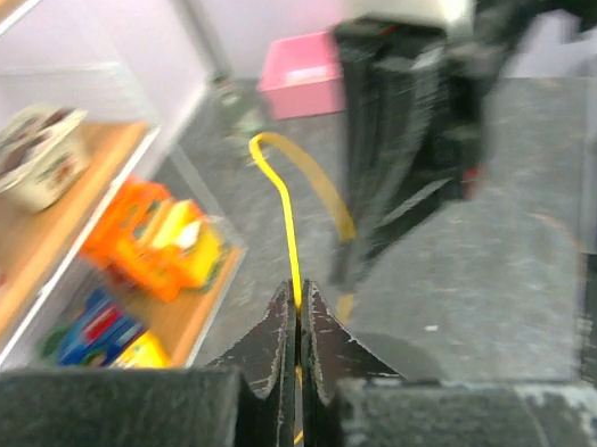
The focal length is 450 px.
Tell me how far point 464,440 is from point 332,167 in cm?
70.1

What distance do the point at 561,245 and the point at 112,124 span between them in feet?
1.788

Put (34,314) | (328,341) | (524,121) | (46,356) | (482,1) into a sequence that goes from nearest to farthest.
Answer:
(328,341) → (482,1) → (34,314) → (46,356) → (524,121)

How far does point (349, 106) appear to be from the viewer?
215mm

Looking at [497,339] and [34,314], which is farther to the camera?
[497,339]

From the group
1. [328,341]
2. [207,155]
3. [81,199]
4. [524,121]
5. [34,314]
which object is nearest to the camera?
[328,341]

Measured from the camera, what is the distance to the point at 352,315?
55.7 cm

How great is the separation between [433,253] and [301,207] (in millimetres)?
214

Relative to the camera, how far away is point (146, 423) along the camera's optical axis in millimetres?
31

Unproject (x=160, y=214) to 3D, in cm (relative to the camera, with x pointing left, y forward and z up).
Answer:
(17.5, 56.9, 1.1)

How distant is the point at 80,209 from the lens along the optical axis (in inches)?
16.90

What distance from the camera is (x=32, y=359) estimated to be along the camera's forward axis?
1.839ft

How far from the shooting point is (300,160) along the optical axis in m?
0.752

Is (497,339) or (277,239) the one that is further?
(277,239)

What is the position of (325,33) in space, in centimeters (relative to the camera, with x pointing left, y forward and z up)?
(-5.0, 83.8, 35.4)

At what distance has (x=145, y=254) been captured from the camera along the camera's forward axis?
1.847 ft

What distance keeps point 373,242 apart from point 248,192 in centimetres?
52.9

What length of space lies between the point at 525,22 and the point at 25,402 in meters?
0.266

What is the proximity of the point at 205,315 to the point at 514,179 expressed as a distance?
0.465 metres

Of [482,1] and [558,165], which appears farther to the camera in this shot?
[558,165]

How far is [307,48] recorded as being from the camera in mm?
866

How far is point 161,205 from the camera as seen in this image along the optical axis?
1.893ft

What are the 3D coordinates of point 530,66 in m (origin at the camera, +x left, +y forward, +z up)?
(-0.381, 0.729, 0.258)
